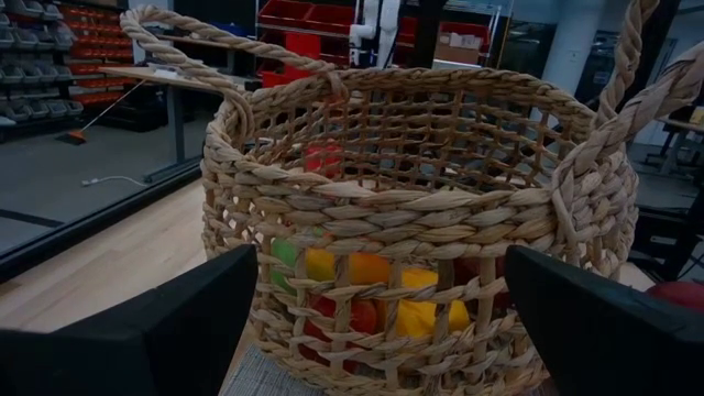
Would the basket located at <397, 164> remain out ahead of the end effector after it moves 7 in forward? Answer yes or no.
yes
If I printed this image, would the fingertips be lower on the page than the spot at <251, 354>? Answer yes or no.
No.
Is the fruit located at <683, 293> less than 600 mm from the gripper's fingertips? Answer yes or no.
yes
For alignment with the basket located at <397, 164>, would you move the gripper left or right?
Confirmed: right.
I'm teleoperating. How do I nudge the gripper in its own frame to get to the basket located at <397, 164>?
It's 1.4 in to the right, 1.5 in down and 10.8 in forward in the gripper's frame.
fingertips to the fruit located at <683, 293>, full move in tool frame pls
Using the gripper's own axes, the move from the fingertips to the fruit located at <683, 293> is 12.4 in to the right, 5.9 in down and 7.9 in forward.
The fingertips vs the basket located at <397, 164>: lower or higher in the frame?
The fingertips are lower in the frame.
